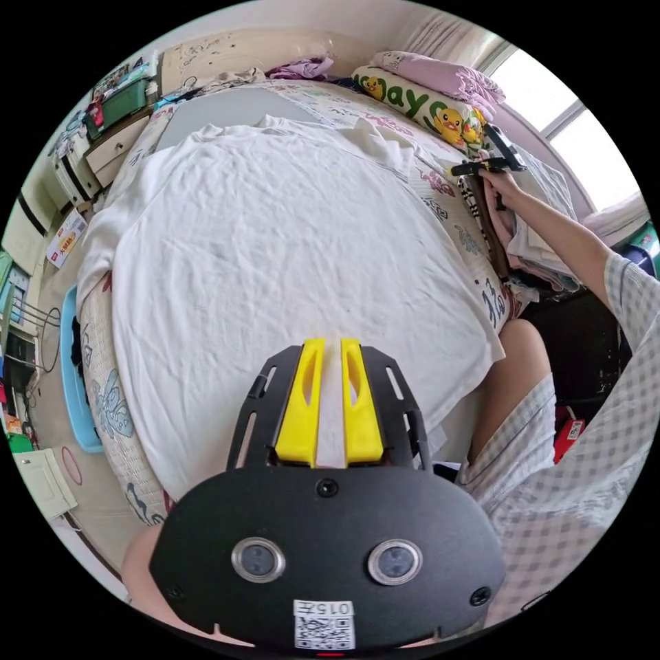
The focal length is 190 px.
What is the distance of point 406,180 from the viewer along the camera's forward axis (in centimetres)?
26.8

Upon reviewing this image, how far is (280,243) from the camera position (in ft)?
0.59

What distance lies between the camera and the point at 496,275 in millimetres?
307

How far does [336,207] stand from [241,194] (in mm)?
121

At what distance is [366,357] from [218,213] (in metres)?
0.22

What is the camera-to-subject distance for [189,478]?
0.363 ft

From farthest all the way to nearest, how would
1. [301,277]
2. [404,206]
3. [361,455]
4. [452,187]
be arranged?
1. [452,187]
2. [404,206]
3. [301,277]
4. [361,455]

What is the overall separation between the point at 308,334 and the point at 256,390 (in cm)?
8.8

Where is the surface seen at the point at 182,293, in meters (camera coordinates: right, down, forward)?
(-0.139, -0.040, 0.145)

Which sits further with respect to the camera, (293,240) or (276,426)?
(293,240)

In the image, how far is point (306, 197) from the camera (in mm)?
203

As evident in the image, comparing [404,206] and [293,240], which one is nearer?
[293,240]

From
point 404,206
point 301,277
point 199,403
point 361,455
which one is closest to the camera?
point 361,455

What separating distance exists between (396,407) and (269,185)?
0.28 metres

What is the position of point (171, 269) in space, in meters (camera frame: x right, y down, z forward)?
(-0.161, -0.068, 0.146)

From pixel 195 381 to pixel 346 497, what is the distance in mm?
148

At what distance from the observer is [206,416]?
0.13 m

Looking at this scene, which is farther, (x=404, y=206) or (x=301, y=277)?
(x=404, y=206)

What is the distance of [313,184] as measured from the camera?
8.31 inches

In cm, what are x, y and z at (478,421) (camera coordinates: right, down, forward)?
(27.4, 15.9, 27.9)

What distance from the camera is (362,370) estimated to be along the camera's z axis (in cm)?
9.5

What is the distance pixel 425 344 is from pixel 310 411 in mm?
162

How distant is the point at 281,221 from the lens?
18.6cm
